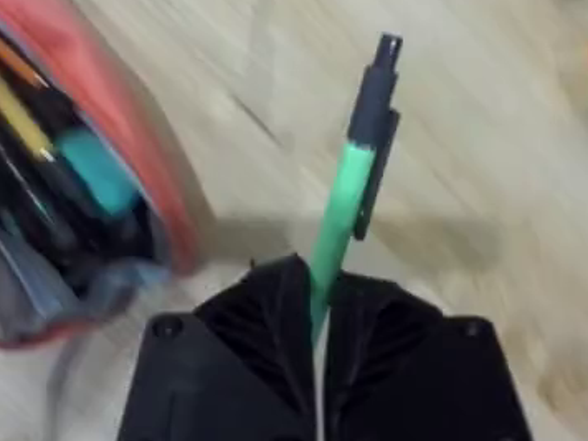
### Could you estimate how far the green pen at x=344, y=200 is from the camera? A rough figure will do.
That's 0.20 meters.

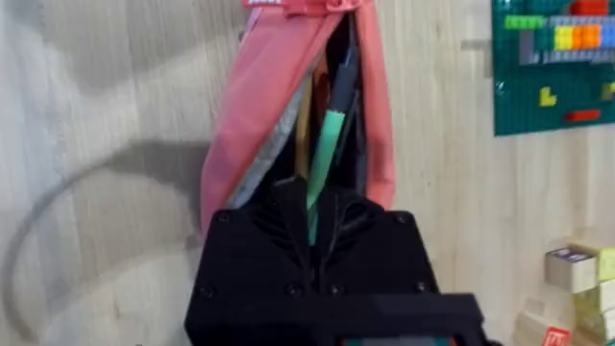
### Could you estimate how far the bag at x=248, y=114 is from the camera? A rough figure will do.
That's 0.19 meters.

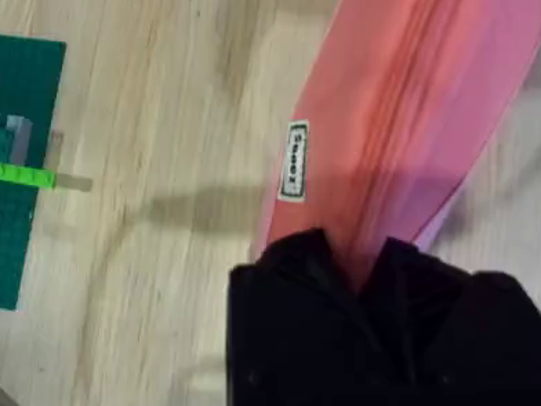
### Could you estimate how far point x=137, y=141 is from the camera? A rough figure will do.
That's 0.28 meters.

